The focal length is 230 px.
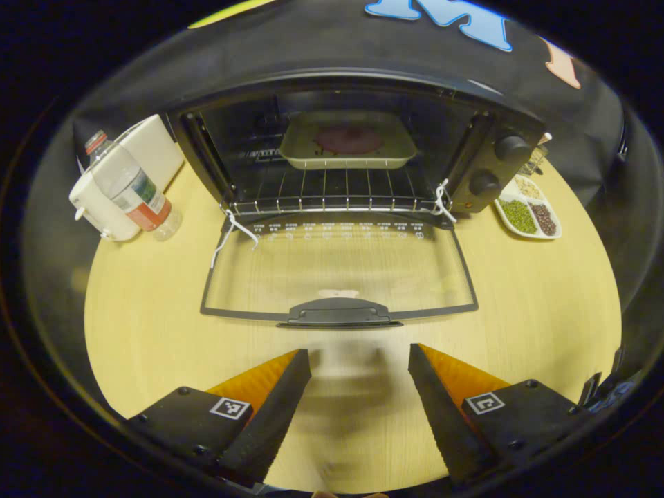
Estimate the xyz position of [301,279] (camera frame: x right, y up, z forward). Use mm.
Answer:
(-34, -38, 241)

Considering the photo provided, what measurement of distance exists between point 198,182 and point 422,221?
15.22 inches

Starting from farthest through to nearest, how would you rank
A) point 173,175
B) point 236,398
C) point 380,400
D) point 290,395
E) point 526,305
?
point 173,175, point 526,305, point 380,400, point 290,395, point 236,398

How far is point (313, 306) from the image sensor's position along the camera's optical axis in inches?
7.45

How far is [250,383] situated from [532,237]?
40.8 centimetres

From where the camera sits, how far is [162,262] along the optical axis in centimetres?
26.1

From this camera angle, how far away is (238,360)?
196mm

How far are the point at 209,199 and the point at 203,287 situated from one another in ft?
0.551

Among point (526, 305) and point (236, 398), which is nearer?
point (236, 398)

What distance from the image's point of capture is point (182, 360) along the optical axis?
19.2 centimetres

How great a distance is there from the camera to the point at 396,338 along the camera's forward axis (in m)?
0.203

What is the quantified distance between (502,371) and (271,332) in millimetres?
279

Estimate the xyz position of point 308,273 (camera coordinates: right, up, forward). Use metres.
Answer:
(-0.026, -0.031, 0.245)

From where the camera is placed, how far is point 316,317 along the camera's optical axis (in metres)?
0.183

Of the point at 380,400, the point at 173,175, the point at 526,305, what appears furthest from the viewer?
the point at 173,175

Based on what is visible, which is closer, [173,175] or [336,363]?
[336,363]

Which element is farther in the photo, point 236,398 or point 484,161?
point 484,161

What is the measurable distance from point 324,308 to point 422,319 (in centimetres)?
10.9

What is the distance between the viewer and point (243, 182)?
25.1 centimetres

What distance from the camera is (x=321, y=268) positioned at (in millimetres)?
248

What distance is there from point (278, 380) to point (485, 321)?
0.775 feet

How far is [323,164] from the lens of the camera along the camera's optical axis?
0.246 metres

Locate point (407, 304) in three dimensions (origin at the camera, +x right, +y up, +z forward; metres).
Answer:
(0.081, -0.068, 0.221)
